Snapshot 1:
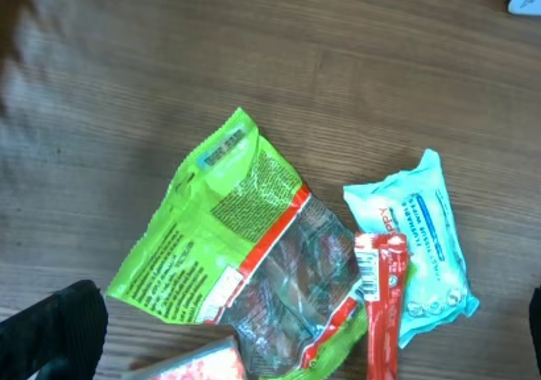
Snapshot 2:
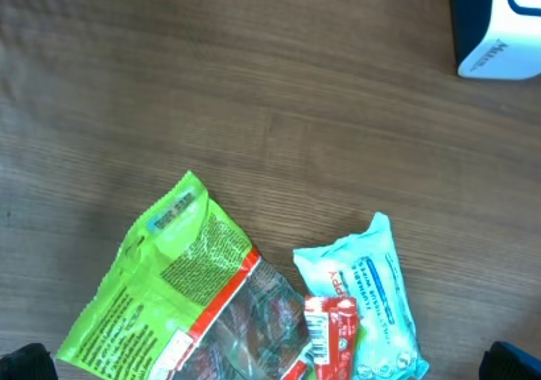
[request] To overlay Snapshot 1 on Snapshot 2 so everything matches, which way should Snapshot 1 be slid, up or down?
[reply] down
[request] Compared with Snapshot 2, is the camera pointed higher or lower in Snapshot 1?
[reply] lower
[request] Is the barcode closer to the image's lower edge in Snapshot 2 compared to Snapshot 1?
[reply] yes
